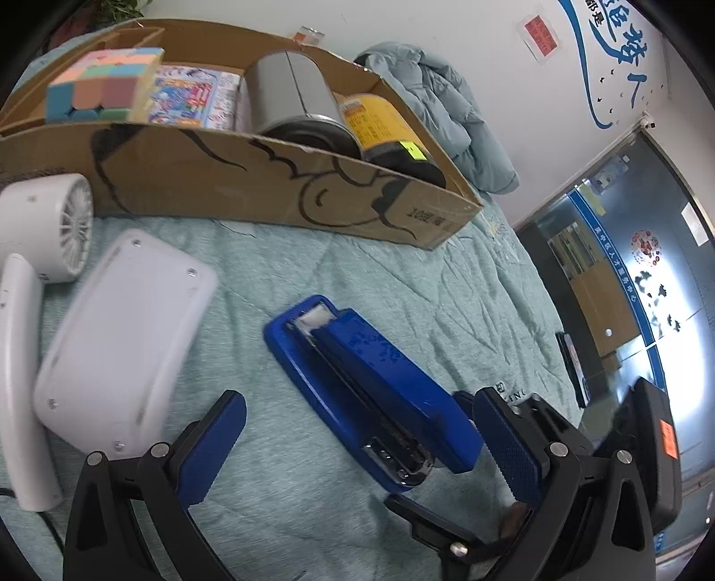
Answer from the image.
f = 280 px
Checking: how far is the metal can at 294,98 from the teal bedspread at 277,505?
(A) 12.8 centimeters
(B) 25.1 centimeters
B
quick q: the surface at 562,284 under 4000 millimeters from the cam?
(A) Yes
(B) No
A
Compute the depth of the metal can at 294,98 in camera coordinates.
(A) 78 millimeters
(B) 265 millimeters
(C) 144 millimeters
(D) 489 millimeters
C
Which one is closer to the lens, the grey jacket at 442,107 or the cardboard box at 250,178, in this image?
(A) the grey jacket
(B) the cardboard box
B
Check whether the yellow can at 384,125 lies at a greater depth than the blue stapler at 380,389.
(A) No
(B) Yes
B
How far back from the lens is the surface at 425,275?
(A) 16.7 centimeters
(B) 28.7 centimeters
B
